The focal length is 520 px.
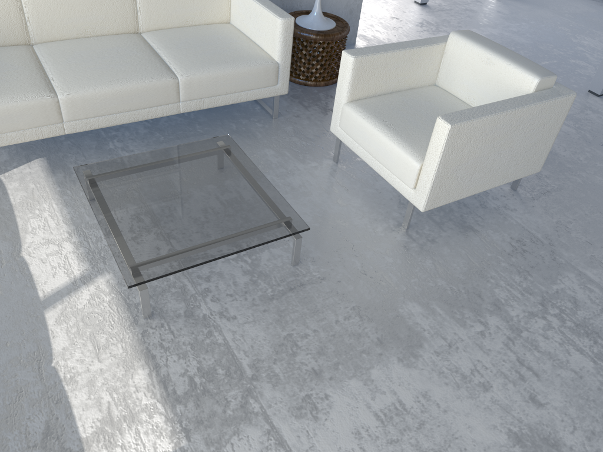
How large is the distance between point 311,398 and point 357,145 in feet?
4.27

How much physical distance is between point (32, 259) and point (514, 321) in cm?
193

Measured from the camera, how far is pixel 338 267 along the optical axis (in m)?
2.21

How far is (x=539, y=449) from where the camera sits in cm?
167

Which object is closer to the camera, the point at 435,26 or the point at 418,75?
the point at 418,75

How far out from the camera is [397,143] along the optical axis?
7.56 ft

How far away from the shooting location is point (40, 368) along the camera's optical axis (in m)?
1.71

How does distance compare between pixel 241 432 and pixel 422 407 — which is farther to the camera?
pixel 422 407

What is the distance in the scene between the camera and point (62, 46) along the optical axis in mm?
2699

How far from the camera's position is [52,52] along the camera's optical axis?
104 inches

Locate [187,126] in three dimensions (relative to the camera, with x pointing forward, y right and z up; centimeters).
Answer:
(294, -64, 56)

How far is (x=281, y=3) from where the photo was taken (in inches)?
141

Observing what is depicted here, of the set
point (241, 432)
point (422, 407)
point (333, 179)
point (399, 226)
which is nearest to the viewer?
point (241, 432)

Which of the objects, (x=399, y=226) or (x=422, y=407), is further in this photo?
(x=399, y=226)

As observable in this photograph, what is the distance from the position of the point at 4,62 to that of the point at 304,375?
81.0 inches

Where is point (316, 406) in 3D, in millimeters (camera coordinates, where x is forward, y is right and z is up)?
(1707, 49, -592)

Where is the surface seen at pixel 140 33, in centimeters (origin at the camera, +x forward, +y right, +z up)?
(299, -92, 110)

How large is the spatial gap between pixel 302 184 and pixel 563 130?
6.13 feet

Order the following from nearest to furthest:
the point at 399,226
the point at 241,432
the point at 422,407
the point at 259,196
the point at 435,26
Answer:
the point at 241,432 < the point at 422,407 < the point at 259,196 < the point at 399,226 < the point at 435,26

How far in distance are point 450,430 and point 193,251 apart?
1076mm

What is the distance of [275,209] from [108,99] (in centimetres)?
101

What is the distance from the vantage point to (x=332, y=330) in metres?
1.95

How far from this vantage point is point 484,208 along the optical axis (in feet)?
8.63
